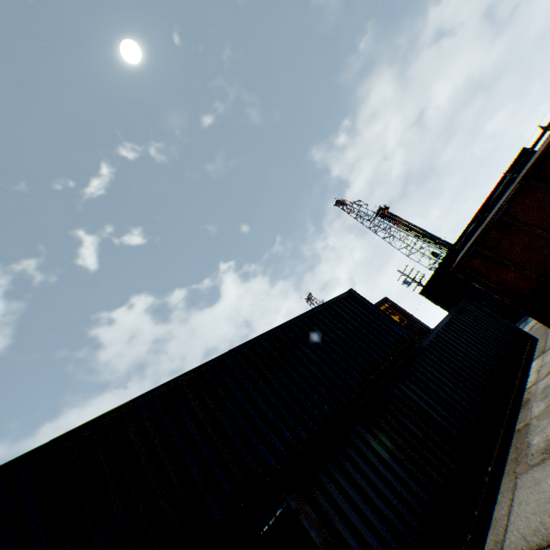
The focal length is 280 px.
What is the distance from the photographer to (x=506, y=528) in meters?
4.88

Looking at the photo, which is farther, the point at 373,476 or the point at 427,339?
the point at 427,339

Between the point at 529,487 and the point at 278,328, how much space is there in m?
6.06

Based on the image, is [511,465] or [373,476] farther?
[511,465]

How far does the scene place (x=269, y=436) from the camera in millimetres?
5660

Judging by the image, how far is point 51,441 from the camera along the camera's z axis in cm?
470

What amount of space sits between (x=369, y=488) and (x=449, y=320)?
7.93 meters

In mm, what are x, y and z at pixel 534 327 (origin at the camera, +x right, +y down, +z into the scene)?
(12300, 2509, 13055)

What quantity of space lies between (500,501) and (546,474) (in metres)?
1.18

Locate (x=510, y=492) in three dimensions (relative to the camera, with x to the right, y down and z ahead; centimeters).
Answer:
(473, 439, 554)

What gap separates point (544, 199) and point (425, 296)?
1940 centimetres

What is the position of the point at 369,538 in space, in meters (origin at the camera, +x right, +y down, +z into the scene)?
(1.63, 4.56, 4.76)

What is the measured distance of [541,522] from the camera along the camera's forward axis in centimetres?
434

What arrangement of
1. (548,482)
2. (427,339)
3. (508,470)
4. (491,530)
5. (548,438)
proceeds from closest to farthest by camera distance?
(548,482) < (491,530) < (548,438) < (508,470) < (427,339)

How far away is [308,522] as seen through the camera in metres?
4.69

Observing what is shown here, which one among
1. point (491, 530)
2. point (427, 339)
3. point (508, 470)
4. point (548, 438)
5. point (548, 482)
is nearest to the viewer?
point (548, 482)

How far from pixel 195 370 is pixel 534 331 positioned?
49.5ft

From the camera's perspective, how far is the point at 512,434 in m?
7.20

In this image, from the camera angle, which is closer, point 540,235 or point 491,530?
point 491,530

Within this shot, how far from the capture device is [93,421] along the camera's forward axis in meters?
5.08

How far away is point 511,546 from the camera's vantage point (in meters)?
4.48

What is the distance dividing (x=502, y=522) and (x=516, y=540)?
0.69 metres

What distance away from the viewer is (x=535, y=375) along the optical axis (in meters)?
8.78
